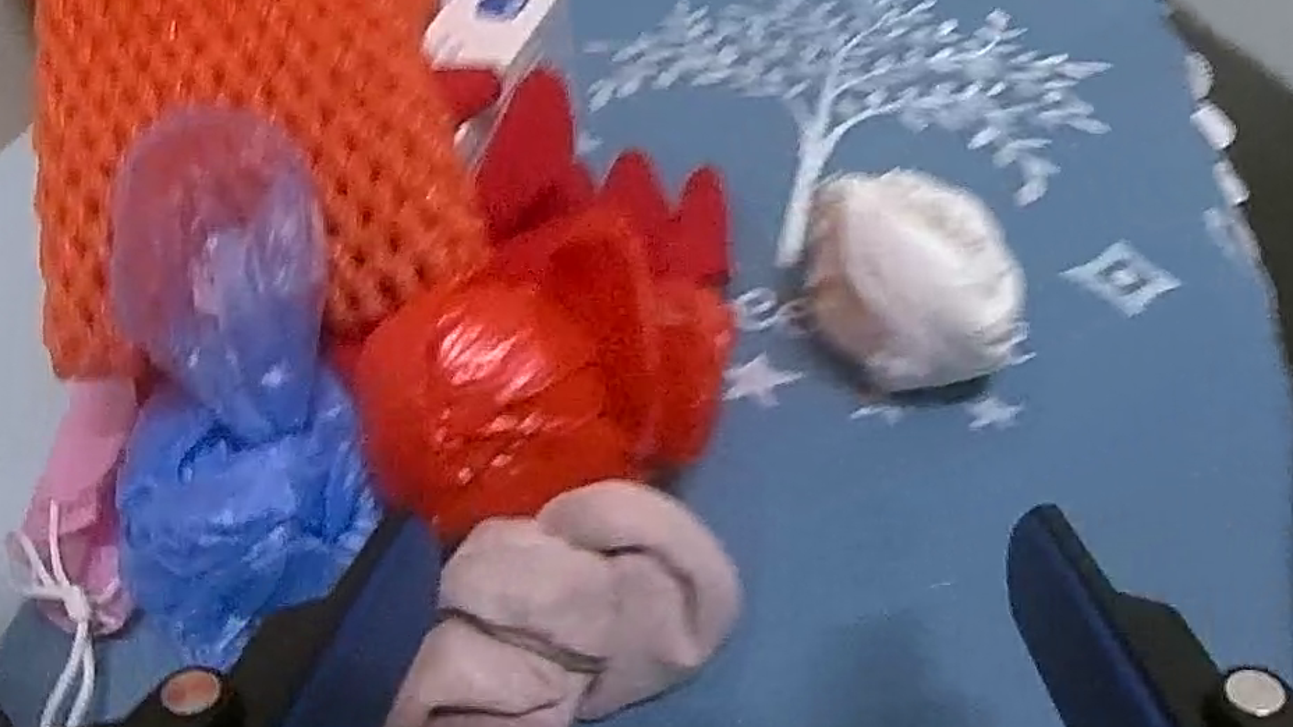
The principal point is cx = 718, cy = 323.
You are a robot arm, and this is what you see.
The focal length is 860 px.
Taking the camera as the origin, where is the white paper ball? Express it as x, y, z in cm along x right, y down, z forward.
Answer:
(4.1, -0.4, 17.8)
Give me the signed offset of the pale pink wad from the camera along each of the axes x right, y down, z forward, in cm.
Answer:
(-2.4, 5.1, 12.5)
